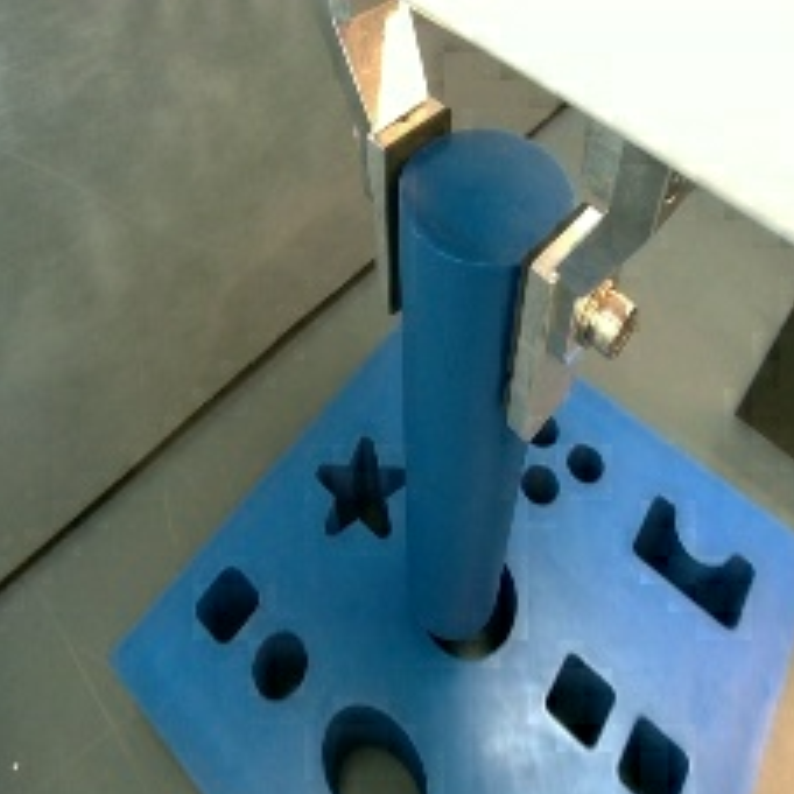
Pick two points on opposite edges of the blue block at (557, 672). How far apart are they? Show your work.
True span ≈ 25.1 cm
Endpoints: (188, 567), (767, 732)
Apparent span = √((767 − 188)² + (732 − 567)²) = 602 px
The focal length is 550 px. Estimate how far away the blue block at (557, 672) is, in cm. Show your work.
Depth = focal length × true span ÷ apparent span = 550 × 25.1 ÷ 602 = 22.9 cm
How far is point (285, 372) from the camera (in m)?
0.365
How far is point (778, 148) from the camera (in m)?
0.068
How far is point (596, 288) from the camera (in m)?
0.110
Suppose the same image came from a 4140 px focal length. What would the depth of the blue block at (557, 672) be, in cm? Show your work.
Depth = focal length × true span ÷ apparent span = 4140 × 25.1 ÷ 602 = 172.6 cm
